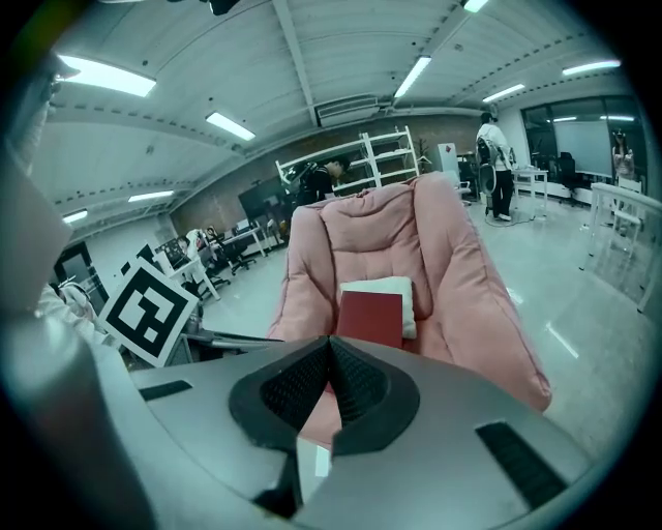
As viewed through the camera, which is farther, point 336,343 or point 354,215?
point 354,215

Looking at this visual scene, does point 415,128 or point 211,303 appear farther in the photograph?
point 415,128

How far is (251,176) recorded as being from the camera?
138.43 inches

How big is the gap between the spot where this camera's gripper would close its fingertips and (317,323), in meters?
0.362

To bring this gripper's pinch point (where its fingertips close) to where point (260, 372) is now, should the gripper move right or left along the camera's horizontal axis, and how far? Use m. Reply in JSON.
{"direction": "left", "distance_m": 0.027}

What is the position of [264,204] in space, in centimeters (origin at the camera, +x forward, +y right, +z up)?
(353.4, -168.7, 143.7)

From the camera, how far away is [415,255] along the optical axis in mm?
504

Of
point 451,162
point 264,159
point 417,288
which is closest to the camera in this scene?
point 417,288

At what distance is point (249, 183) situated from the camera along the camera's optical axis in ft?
11.716

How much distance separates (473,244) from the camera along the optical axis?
0.326m

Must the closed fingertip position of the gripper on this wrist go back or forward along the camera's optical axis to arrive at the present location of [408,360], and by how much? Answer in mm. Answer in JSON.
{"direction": "back", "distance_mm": 34}

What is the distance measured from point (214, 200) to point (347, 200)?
489.1 cm

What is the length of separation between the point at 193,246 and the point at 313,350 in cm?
335.3

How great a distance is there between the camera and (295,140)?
3.176m

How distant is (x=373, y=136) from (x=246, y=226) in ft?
12.865

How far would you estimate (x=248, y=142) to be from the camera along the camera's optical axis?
9.606ft

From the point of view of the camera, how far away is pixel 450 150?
266.7cm

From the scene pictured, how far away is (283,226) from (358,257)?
2349 mm

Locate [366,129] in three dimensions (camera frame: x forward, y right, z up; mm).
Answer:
(3038, 804, 3183)

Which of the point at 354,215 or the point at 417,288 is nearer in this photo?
the point at 417,288

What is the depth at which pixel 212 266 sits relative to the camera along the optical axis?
8.426ft

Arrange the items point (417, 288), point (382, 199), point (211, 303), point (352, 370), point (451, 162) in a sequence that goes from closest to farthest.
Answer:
1. point (352, 370)
2. point (417, 288)
3. point (382, 199)
4. point (211, 303)
5. point (451, 162)

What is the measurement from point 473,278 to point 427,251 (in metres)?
0.185

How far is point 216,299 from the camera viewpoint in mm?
2281

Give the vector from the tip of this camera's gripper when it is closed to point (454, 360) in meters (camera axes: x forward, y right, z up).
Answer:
(0.164, 0.286, -0.171)

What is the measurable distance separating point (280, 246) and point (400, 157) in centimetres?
369.1

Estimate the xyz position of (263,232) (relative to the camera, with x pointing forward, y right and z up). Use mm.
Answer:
(3782, -1789, 784)
